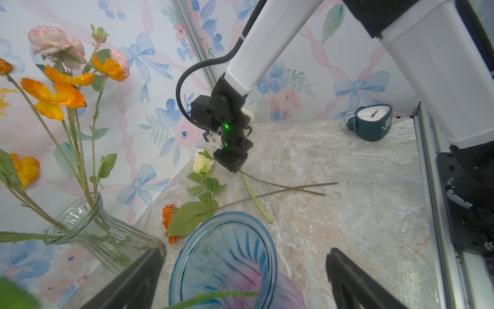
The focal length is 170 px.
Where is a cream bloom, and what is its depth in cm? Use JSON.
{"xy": [203, 163], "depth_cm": 59.3}
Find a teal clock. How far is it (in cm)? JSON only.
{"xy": [369, 122], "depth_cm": 44.3}
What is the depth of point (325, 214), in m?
0.369
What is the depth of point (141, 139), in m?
0.593
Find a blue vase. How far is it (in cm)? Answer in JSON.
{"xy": [227, 259], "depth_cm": 19.3}
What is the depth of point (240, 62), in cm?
28.3
